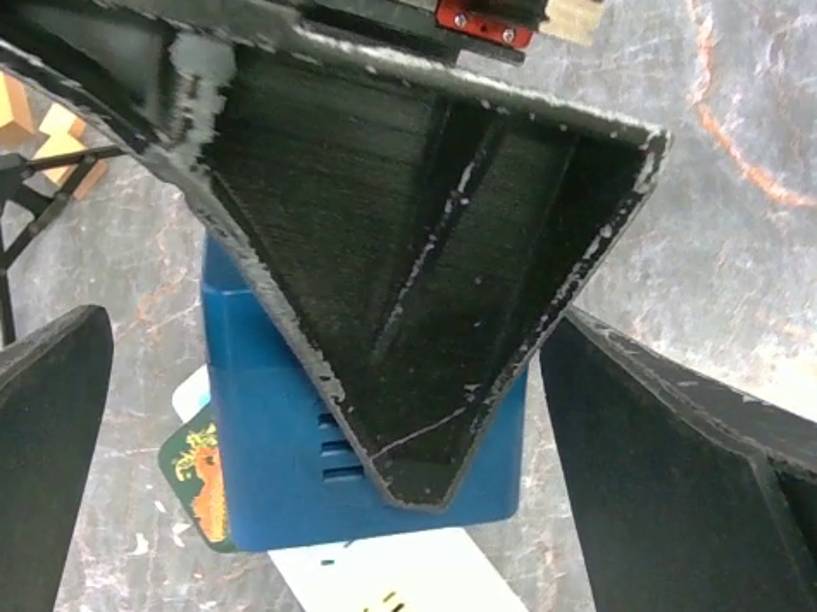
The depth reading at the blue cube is 138 mm.
